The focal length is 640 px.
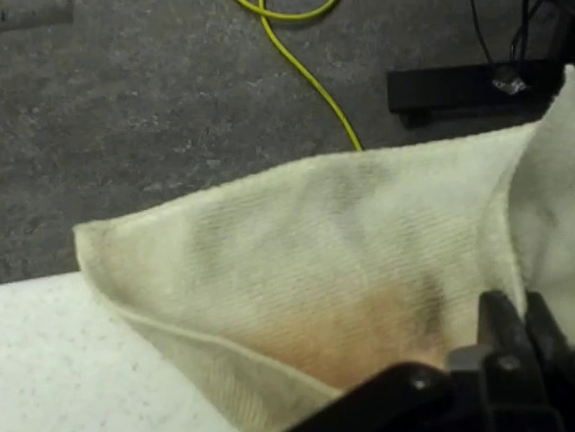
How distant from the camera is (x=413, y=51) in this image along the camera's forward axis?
1165 mm

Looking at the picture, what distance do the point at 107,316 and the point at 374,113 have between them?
0.977m

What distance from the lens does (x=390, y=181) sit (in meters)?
0.206

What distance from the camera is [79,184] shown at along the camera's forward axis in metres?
1.278

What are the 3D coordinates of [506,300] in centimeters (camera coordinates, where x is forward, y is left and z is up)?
(15.2, -5.4, -2.1)

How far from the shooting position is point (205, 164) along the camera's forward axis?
4.020 ft

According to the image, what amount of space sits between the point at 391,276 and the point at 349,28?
42.71 inches

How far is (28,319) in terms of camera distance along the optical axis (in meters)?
0.241

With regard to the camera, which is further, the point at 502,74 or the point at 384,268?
the point at 502,74

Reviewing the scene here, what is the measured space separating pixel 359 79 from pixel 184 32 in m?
0.358

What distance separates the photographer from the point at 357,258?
19.6 cm

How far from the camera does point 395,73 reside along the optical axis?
3.543 feet

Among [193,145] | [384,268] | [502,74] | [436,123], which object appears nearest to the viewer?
[384,268]

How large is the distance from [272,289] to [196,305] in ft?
0.079

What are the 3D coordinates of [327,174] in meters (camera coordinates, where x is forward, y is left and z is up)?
(0.205, -0.013, 0.013)

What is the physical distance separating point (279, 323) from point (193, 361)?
0.091ft

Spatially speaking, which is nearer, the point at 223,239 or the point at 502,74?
the point at 223,239

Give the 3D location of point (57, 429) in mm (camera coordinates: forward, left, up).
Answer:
(229, 77, -73)

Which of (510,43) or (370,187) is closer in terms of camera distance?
(370,187)

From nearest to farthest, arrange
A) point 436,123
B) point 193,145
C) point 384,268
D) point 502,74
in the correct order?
point 384,268, point 502,74, point 436,123, point 193,145

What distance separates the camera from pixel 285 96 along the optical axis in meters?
1.217

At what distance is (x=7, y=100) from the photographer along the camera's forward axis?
1352 millimetres

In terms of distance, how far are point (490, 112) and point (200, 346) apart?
100.8cm
